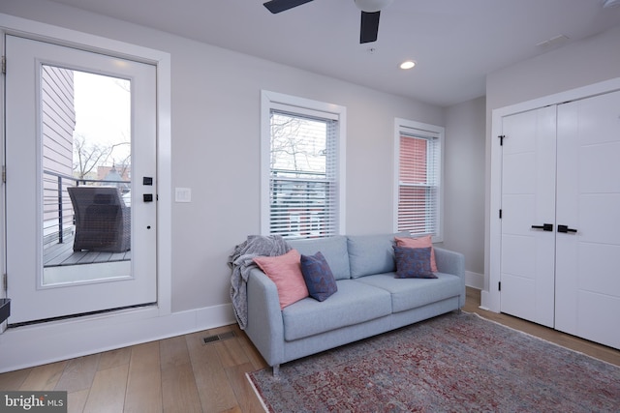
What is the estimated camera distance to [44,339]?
208 cm

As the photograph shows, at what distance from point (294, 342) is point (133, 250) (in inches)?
64.0

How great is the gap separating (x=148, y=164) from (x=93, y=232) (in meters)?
0.72

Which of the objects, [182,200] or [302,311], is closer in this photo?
[302,311]

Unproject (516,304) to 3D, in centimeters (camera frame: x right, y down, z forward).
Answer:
(225, 107, 298)

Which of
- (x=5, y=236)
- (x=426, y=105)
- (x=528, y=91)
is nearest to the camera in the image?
(x=5, y=236)

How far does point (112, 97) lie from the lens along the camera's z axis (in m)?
2.36

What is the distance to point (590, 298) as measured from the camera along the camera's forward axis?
8.18 ft

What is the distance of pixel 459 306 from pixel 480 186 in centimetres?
186

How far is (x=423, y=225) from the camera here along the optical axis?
14.2 feet

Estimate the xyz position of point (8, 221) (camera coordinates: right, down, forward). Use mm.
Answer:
(-2232, 115, 2025)

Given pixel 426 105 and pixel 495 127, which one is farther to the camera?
pixel 426 105

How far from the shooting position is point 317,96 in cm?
326

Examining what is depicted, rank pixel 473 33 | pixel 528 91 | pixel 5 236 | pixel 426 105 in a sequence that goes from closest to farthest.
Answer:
pixel 5 236 → pixel 473 33 → pixel 528 91 → pixel 426 105

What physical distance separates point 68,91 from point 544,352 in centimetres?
447

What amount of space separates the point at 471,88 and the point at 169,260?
13.7 ft

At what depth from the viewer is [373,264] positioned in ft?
10.2

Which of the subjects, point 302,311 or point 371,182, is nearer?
point 302,311

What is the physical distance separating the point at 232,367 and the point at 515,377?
2.07 metres

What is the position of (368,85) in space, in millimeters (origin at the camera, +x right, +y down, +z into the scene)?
(766, -1583, 3580)

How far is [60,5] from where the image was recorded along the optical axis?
2111 millimetres

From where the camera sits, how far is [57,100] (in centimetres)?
219

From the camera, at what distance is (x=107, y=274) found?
7.69 ft
